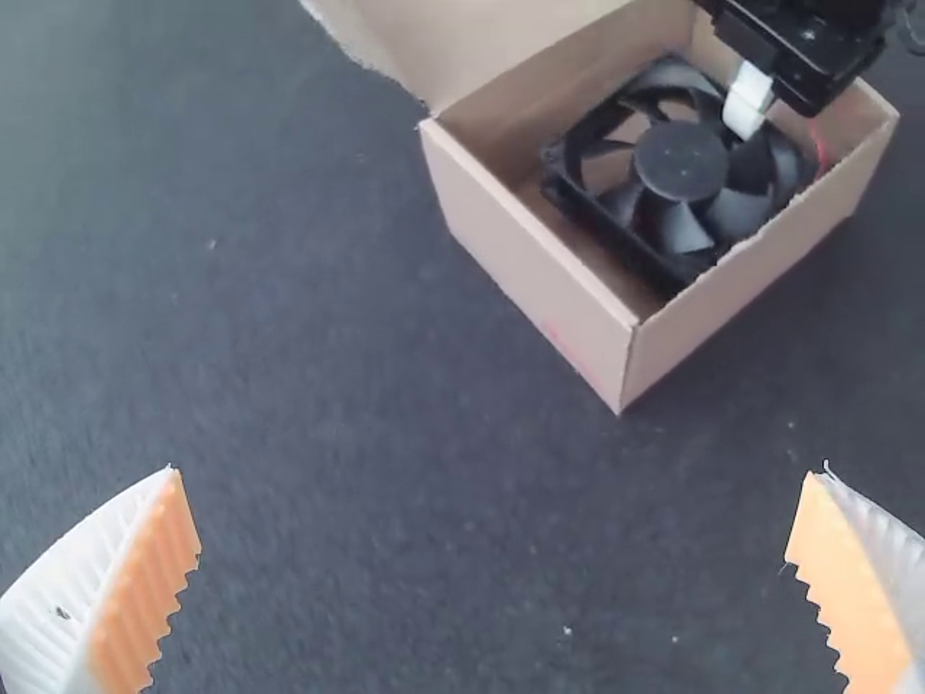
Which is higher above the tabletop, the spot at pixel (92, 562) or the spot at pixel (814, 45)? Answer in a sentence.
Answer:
The one that's higher is the spot at pixel (92, 562).
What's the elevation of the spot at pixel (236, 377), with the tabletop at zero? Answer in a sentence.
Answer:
Measured up from the tabletop, the spot at pixel (236, 377) is at 0.0 in.
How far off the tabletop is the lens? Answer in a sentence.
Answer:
The camera is 13.4 in above the tabletop.
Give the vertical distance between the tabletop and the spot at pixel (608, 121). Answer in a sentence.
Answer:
Relative to the tabletop, the height of the spot at pixel (608, 121) is 1.8 in.
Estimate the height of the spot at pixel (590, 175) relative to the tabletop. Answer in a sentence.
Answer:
Relative to the tabletop, the height of the spot at pixel (590, 175) is 1.2 in.
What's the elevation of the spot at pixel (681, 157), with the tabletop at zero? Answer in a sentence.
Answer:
Measured up from the tabletop, the spot at pixel (681, 157) is at 2.8 in.
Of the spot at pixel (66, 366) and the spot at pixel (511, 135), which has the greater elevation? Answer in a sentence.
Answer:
Of the spot at pixel (66, 366) and the spot at pixel (511, 135), the spot at pixel (511, 135) is higher.
